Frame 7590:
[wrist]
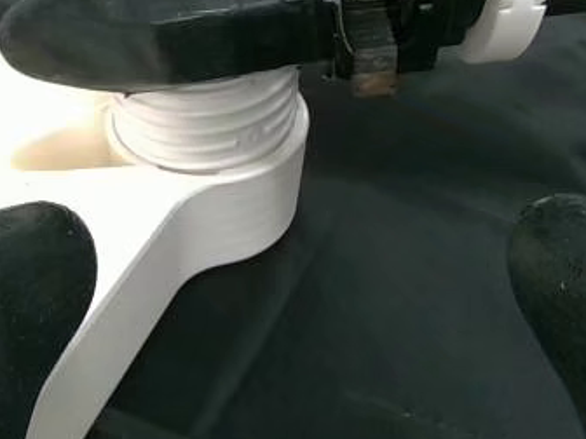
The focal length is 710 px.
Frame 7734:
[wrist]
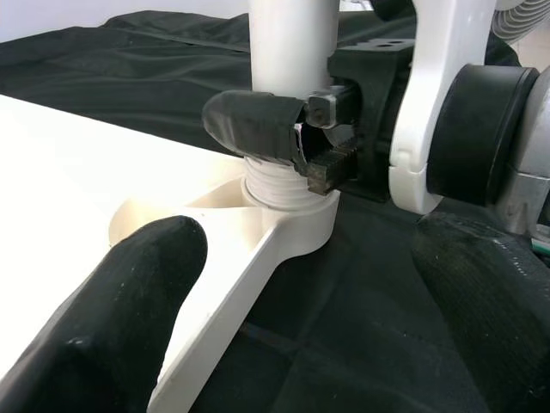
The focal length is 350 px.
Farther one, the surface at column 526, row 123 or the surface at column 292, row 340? the surface at column 292, row 340
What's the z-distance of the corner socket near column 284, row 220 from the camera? about 19.4 centimeters
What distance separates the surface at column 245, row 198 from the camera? about 20.6 centimeters
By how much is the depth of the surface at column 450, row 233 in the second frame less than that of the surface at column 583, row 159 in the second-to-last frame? 17.8 centimeters
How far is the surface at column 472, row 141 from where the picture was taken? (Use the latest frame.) about 10.1 centimeters
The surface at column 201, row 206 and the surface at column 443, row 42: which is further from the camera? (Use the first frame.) the surface at column 201, row 206
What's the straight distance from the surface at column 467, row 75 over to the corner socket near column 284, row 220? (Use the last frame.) about 11.4 centimeters
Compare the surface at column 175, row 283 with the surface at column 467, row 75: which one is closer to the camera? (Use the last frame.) the surface at column 175, row 283
